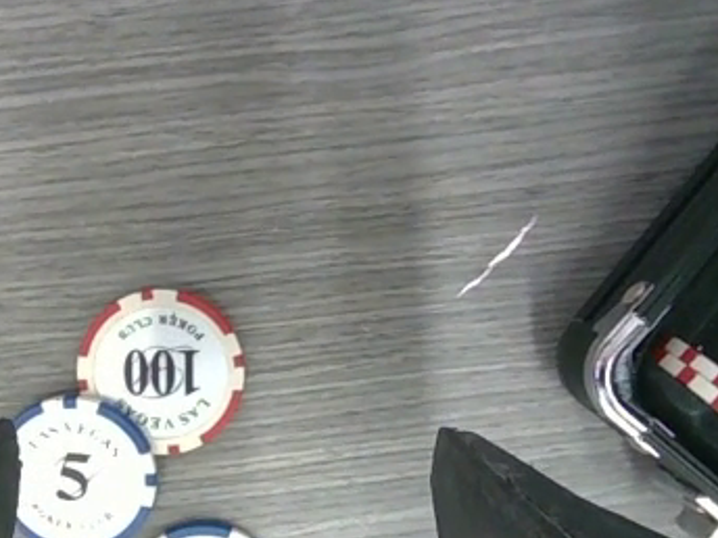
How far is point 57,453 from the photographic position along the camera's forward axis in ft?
0.68

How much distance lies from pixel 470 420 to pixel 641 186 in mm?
68

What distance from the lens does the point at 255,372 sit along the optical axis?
0.22 meters

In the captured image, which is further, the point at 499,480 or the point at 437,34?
the point at 437,34

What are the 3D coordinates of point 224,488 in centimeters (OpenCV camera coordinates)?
(-3.3, 5.4, 21.7)

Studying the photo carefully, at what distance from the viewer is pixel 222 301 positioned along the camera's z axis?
0.703 ft

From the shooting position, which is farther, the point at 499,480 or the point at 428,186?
the point at 428,186

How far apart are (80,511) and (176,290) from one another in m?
0.06

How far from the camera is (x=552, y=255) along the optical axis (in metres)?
0.22

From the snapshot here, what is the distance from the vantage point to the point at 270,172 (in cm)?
21.4

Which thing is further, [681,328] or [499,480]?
[681,328]

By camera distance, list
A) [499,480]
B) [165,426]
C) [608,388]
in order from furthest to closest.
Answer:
[165,426] → [608,388] → [499,480]

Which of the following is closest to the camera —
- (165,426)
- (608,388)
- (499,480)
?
(499,480)

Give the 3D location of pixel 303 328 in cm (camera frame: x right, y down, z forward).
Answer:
(-1.4, 1.4, 21.7)

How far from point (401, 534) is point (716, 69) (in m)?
0.13

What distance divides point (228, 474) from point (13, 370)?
0.191 ft

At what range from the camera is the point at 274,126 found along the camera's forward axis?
0.21 m

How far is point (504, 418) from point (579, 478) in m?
0.02

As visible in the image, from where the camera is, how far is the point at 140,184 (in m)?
0.21

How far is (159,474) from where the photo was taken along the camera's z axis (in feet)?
0.70

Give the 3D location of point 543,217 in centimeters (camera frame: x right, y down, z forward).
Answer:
(4.3, -1.2, 22.3)

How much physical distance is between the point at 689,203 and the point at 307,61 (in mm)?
90

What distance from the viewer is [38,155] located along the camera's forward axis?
207 millimetres
